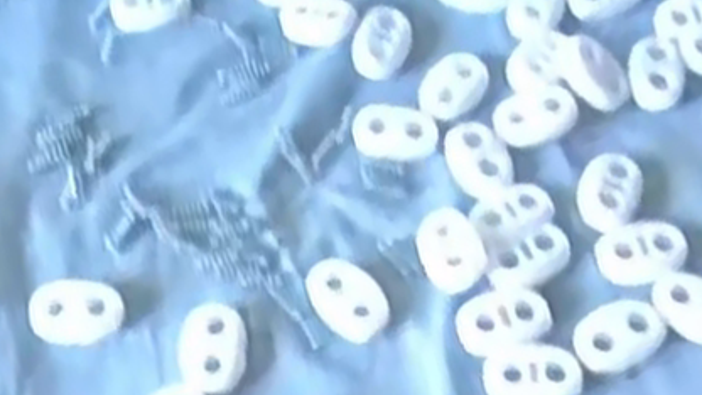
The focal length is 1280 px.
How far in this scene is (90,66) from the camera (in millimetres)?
363

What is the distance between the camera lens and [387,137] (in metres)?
0.342

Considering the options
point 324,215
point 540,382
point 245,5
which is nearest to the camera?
point 540,382

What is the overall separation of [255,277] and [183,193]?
0.111 ft

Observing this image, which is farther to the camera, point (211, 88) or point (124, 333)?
point (211, 88)

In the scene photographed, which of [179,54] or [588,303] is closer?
[588,303]

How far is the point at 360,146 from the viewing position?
0.341 metres

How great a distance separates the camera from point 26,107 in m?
0.356

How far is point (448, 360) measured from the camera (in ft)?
1.003

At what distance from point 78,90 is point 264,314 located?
91mm

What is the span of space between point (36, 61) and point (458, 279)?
0.459 feet

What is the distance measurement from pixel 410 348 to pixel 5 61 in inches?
5.77

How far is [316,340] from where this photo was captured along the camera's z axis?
1.023 ft

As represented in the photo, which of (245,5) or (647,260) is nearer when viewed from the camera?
(647,260)

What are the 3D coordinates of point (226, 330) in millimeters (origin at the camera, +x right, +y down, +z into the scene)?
(-30, 32, 311)

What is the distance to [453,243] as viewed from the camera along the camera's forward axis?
0.316 metres

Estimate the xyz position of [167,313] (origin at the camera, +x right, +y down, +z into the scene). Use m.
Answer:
(-0.045, 0.029, 0.319)

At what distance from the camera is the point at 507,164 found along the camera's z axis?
333 mm

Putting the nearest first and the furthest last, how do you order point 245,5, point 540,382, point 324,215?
point 540,382 < point 324,215 < point 245,5

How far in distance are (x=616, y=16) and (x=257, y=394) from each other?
14.8cm

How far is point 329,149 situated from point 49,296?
8.2 centimetres

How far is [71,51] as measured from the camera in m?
0.366

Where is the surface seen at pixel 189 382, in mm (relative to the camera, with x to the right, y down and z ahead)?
(-38, 44, 305)
